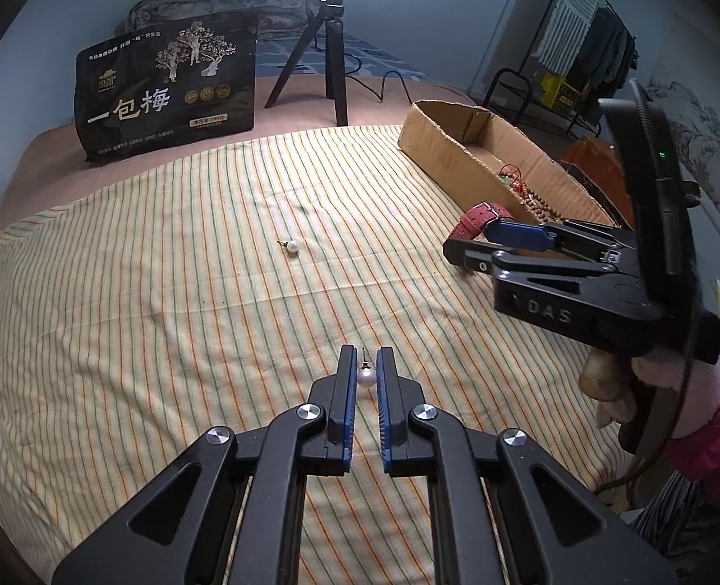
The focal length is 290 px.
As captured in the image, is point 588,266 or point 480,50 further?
point 480,50

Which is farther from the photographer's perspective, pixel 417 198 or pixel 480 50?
pixel 480 50

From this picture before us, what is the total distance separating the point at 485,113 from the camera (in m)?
0.334

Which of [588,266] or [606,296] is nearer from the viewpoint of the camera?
[606,296]

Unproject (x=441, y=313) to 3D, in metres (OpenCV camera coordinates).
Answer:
(0.058, 0.015, 0.203)

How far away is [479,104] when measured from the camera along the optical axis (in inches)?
65.51

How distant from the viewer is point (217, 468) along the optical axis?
0.177 feet

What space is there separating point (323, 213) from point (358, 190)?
0.051m

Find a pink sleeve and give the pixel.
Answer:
[714, 437]

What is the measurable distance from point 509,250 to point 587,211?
0.255 meters

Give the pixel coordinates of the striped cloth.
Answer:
(174, 290)

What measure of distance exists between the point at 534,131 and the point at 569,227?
7.262 ft

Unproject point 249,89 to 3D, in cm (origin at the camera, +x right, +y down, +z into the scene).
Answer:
(-12.9, -23.1, 25.9)

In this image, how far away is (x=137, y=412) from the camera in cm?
12.3

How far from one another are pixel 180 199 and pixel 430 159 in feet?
0.813

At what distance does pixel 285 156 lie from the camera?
26.8 centimetres

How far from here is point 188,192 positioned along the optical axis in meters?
0.217

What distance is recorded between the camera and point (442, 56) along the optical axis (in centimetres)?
142.0

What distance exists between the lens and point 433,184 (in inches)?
11.46

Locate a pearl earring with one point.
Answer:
[366, 376]
